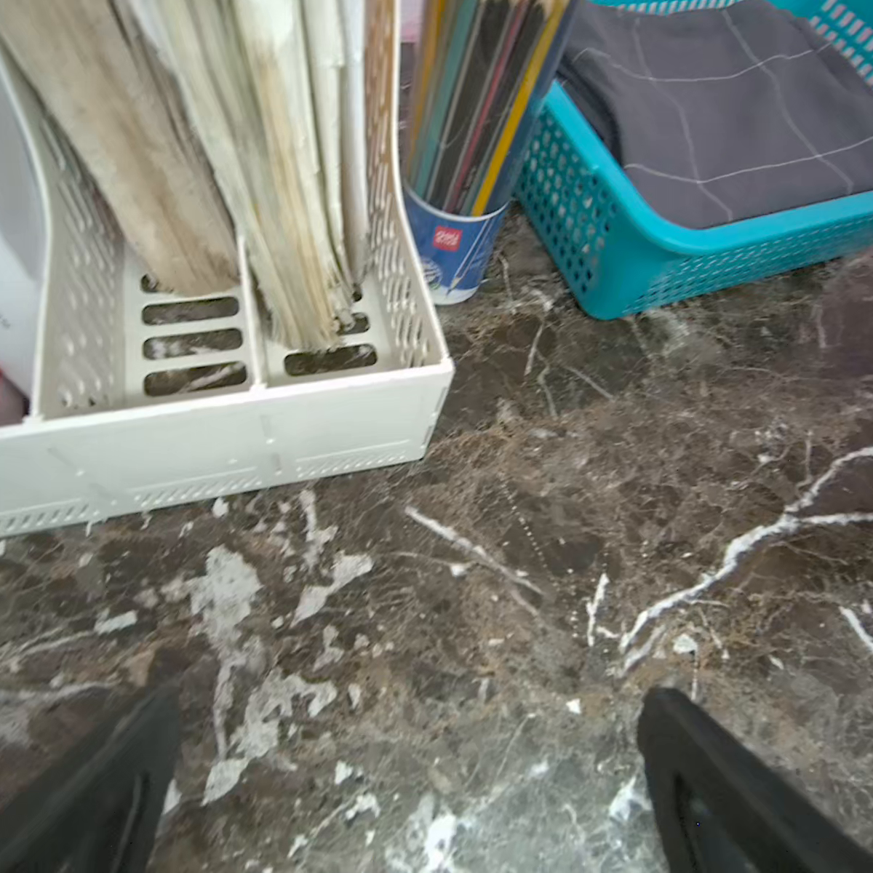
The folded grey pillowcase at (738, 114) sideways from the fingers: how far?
right 22.3cm

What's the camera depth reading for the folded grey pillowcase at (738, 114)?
approximately 33.1cm

